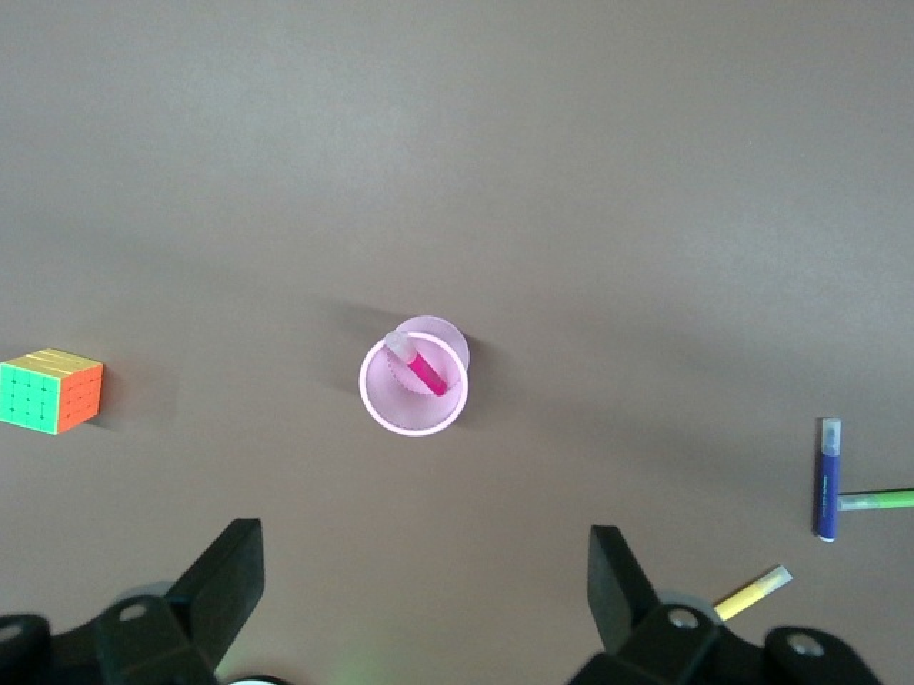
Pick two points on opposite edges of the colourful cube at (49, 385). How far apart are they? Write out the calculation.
True size ≈ 8.6 cm
Endpoints: (44, 432), (53, 349)
Size in the image = √((53 - 44)² + (432 - 349)²) = 83 px
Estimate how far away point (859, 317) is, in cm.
51.3
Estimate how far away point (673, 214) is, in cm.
50.3
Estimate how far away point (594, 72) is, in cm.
48.0
